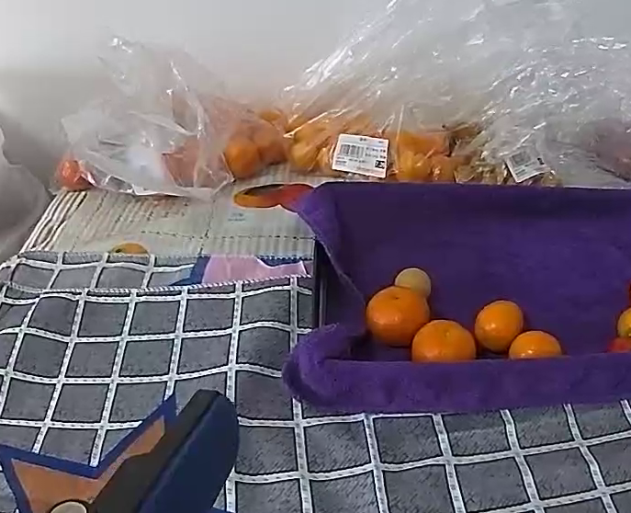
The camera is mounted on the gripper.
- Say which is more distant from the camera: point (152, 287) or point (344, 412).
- Of the pair point (152, 287) and point (344, 412), the one farther out is point (152, 287).
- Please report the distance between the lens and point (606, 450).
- The distance from the camera to point (606, 450) is 0.294 m.
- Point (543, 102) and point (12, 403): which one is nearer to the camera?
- In the comparison between point (543, 102) and point (12, 403), the closer to the camera is point (12, 403).
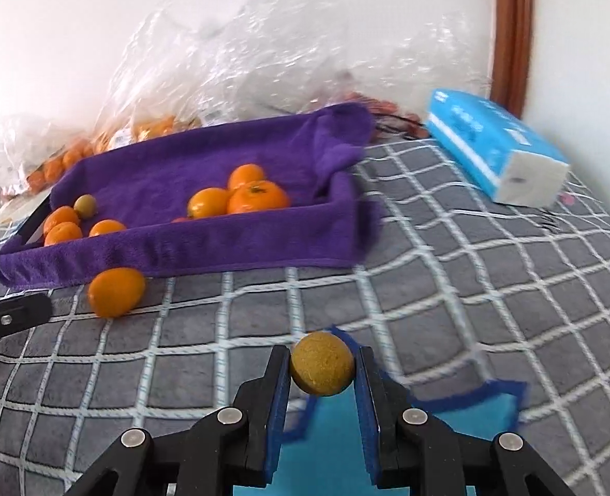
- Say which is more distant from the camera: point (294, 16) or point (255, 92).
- Of the pair point (294, 16) and point (255, 92), the one farther out is point (255, 92).
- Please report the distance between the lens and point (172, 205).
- The distance from the camera to point (172, 205) is 0.275 m.
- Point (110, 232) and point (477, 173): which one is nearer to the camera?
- In the comparison between point (110, 232) and point (477, 173), the closer to the camera is point (110, 232).
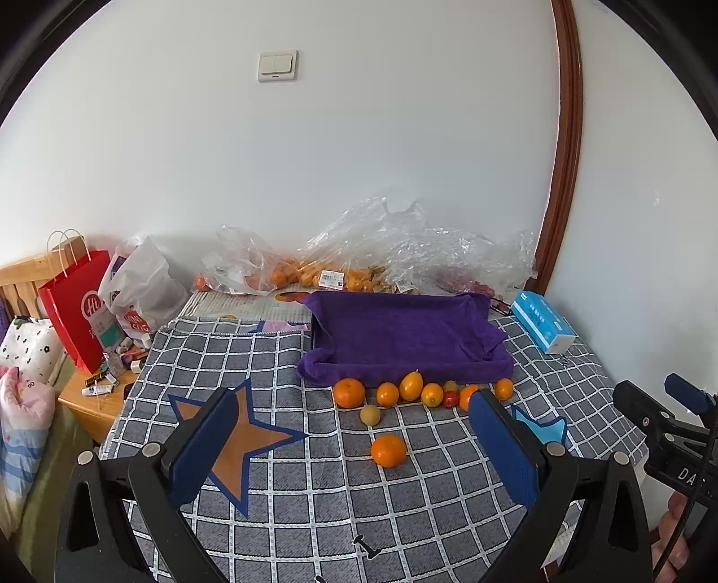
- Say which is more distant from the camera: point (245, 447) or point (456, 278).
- Of the pair point (245, 447) and point (456, 278), the one farther out is point (456, 278).
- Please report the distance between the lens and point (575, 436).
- The distance from the camera to point (575, 436) is 0.294 m.
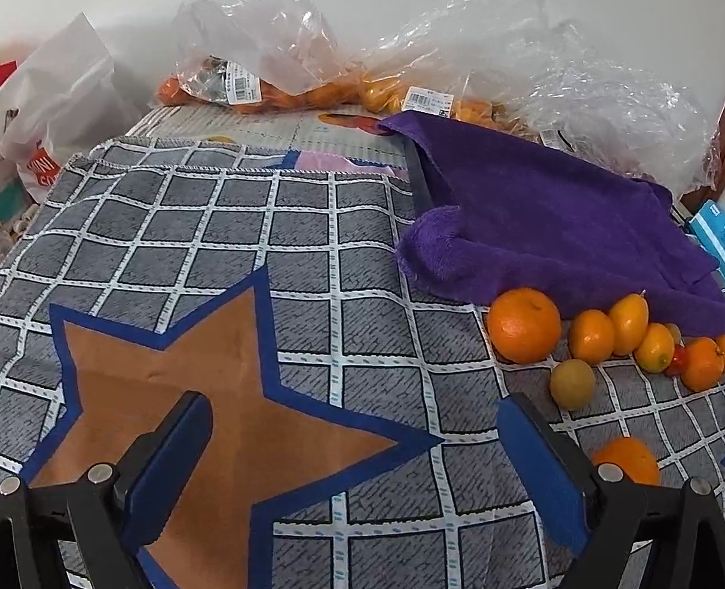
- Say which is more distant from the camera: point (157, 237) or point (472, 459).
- Of the pair point (157, 237) and point (472, 459), the one farther out is point (157, 237).
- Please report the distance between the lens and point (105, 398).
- The distance from the camera to point (105, 398) is 0.126 m.
